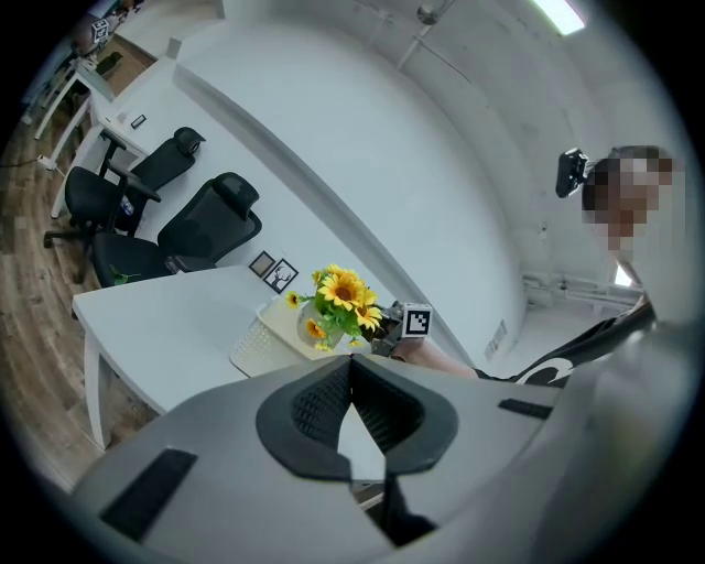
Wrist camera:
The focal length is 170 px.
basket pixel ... [259, 342]
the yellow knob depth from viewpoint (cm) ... Not in view
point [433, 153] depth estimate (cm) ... 112.0
